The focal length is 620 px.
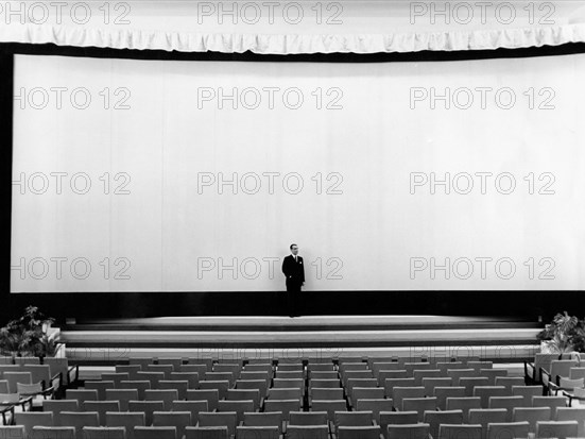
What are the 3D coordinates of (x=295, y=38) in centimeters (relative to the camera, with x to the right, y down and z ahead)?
(7, -382, 1314)

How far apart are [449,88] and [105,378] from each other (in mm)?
9297

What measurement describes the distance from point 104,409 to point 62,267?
6895mm

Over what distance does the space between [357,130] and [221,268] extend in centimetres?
425

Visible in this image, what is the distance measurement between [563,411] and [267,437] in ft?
10.3

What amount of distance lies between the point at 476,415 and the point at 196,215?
839cm

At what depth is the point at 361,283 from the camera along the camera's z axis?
13.5 metres

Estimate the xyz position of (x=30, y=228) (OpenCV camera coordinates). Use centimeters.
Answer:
(-551, 18, 1314)

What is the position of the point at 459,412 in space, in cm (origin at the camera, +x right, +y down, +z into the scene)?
(170, 197, 632)

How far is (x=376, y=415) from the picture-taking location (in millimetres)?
7042

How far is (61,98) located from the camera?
13261mm

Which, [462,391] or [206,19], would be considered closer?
[462,391]

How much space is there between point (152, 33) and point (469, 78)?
6.85 metres

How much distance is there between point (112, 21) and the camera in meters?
13.3

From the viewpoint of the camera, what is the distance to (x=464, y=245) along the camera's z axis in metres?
13.4

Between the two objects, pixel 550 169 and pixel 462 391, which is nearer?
pixel 462 391

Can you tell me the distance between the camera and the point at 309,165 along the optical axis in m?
13.7

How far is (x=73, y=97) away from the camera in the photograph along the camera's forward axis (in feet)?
43.6

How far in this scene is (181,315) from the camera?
43.4ft

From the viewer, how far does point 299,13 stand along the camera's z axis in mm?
13382
